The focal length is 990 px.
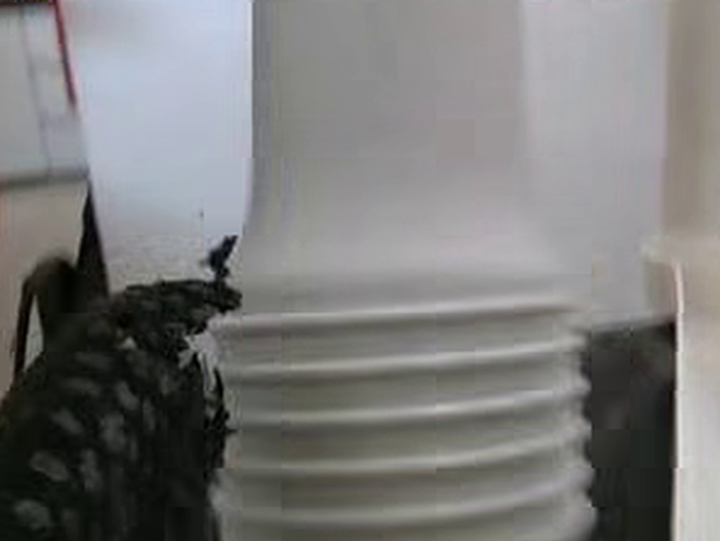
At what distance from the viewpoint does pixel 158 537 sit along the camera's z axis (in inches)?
3.03

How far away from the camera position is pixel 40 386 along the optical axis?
78mm

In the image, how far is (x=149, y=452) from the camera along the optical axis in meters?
0.078

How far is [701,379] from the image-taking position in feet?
1.584

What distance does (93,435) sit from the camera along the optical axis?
0.074 metres

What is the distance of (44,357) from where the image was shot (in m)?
0.083

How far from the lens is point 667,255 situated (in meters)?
0.619
